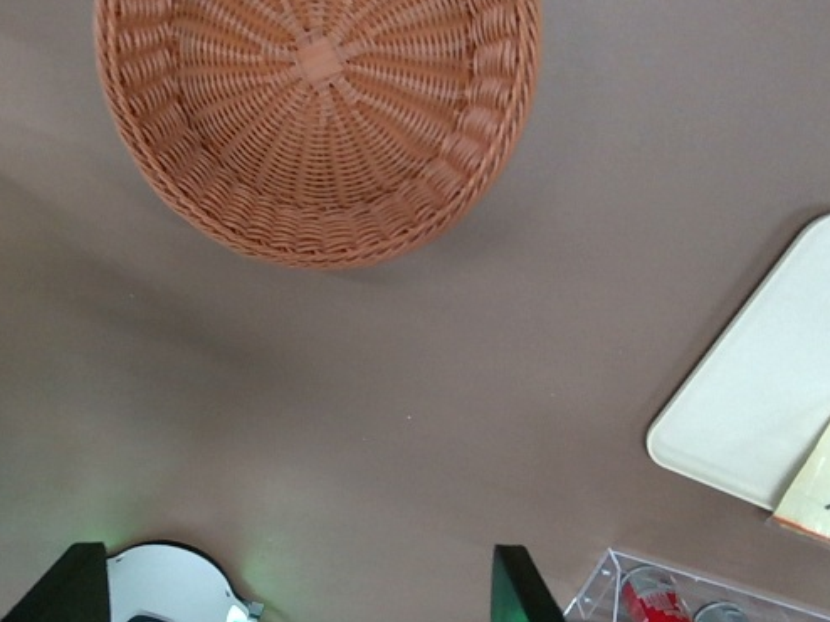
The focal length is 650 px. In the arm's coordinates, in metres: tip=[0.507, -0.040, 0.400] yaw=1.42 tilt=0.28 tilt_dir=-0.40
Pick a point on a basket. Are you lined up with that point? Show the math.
Basket: at (321, 91)
Going straight down, the gripper lands at: (369, 204)
Gap right in the image ~ -0.036 m
Gap up in the image ~ 0.083 m
Image right, in the arm's axes = (cos(yaw), sin(yaw)) = (cos(1.42), sin(1.42)) = (0.150, 0.989)
Image up, in the arm's axes = (-sin(yaw), cos(yaw)) = (-0.989, 0.150)
Move = gap right * image right + gap up * image up = -0.036 * (0.150, 0.989) + 0.083 * (-0.989, 0.150) = (-0.087, -0.023) m
New position = tip + move = (0.507, -0.040) + (-0.087, -0.023) = (0.420, -0.063) m
Length of the move = sqrt((-0.087)**2 + (-0.023)**2) = 0.090 m
Lined up (within 0.02 m)? 0.090 >= 0.02, so no
